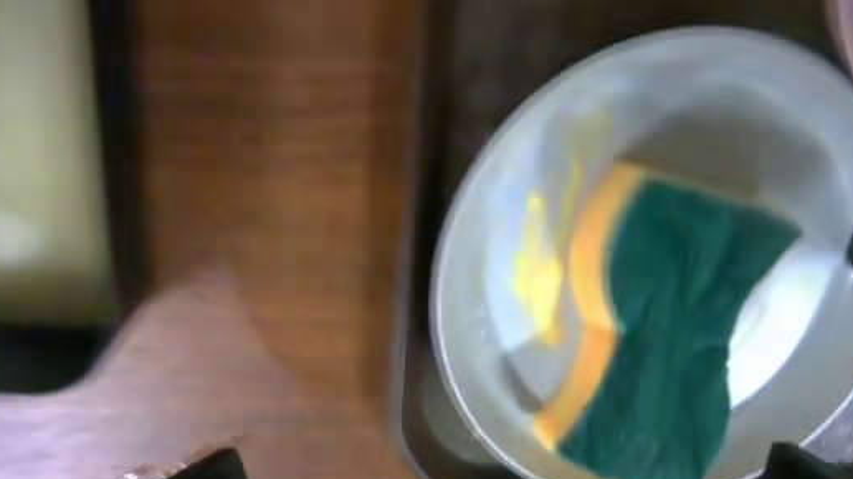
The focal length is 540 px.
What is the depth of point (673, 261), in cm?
18.0
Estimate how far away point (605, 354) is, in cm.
19.9
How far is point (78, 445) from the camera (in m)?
0.21
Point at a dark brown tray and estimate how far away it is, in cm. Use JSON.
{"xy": [505, 35], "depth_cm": 18.5}
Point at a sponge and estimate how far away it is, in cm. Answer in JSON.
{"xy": [675, 248], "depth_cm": 17.8}
